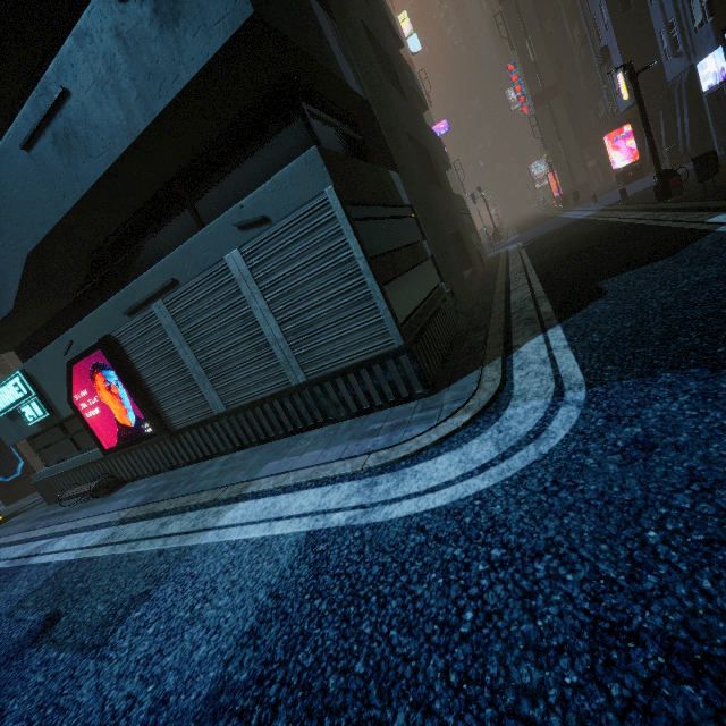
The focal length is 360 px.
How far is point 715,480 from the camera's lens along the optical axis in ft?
6.73

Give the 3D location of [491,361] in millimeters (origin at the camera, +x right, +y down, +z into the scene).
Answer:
(1873, -25, 5281)

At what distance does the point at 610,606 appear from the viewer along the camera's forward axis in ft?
5.60

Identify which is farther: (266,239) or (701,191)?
(701,191)

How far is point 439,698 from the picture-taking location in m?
1.68

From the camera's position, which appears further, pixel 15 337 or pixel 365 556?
pixel 15 337

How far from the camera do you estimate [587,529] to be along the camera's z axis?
213 cm

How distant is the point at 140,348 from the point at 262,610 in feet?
18.5

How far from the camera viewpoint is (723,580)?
160 centimetres

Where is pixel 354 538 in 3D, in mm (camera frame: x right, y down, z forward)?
(-71, 1457, 3018)

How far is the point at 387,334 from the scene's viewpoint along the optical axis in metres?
4.90

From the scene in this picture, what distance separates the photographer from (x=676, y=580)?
5.53 feet

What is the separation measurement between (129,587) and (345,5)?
11.9 m

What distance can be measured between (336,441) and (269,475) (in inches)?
41.0

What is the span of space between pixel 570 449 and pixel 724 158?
18629 mm

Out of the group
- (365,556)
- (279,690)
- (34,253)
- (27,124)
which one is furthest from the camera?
(34,253)

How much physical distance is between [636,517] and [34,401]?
1134cm

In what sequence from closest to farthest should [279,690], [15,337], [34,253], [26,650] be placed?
[279,690] < [26,650] < [34,253] < [15,337]

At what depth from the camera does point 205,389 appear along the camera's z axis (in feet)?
21.4

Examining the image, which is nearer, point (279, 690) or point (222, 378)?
point (279, 690)

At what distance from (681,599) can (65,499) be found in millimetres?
13088

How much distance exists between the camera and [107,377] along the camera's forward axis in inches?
294

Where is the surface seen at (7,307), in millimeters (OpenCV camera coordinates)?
(-7627, -1180, 7785)
